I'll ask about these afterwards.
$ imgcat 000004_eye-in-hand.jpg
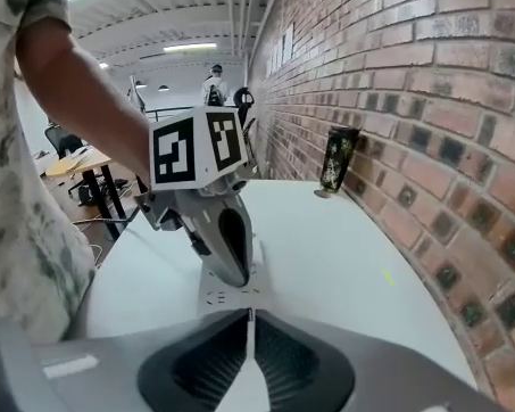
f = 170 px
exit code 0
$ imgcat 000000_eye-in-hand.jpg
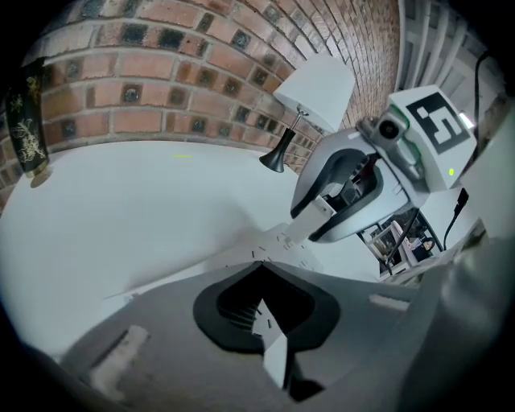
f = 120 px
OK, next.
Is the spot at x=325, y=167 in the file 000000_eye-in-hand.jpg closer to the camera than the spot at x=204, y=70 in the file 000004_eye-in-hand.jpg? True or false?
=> True.
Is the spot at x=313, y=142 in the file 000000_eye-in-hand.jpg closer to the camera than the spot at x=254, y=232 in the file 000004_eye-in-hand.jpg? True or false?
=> False.
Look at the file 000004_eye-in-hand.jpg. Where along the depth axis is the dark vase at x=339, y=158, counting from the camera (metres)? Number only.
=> 0.456
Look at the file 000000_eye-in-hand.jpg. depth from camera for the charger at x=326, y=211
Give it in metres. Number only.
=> 0.094
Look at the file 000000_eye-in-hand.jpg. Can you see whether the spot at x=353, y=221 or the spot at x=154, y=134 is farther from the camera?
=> spot at x=154, y=134
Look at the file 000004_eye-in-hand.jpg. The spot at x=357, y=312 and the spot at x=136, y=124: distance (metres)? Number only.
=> 0.362
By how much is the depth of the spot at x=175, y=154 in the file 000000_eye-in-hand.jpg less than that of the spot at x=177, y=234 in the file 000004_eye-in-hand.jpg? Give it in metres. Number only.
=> 0.097
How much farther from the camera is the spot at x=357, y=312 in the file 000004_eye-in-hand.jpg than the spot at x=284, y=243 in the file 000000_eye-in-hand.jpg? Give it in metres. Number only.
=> 0.048
